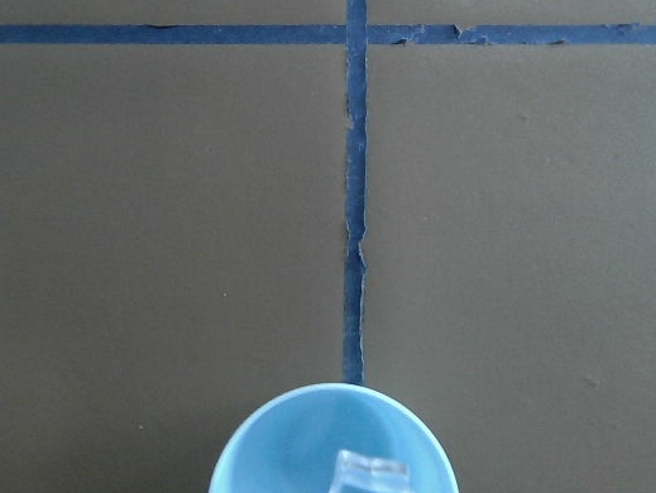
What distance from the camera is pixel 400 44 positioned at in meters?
0.284

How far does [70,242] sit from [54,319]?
0.037 m

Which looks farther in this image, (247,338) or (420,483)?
(247,338)

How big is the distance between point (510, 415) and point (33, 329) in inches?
8.74

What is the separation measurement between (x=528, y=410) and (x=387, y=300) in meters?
0.080

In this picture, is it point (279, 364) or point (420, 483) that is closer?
point (420, 483)

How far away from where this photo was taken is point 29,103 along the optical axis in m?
0.283

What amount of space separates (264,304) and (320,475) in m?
0.079

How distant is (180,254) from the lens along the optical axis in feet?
0.899

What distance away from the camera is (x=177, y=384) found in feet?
0.876

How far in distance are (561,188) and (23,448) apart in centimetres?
27.5

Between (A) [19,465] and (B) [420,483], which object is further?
(A) [19,465]

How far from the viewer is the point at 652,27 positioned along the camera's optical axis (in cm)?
28.3

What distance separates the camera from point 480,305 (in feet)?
0.883

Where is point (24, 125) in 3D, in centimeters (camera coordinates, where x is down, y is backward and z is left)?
(-5.9, -28.2, 14.7)

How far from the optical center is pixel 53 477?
26.3 cm

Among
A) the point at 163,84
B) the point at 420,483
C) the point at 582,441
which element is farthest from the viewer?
the point at 163,84

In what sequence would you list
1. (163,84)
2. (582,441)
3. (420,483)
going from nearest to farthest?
1. (420,483)
2. (582,441)
3. (163,84)

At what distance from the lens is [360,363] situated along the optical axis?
267mm

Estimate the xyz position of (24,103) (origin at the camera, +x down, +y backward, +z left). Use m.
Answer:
(-0.070, -0.283, 0.148)

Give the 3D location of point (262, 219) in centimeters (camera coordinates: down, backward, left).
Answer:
(-1.3, -27.5, 3.1)

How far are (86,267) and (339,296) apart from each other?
4.70 inches

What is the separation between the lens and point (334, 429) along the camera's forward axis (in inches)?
10.05
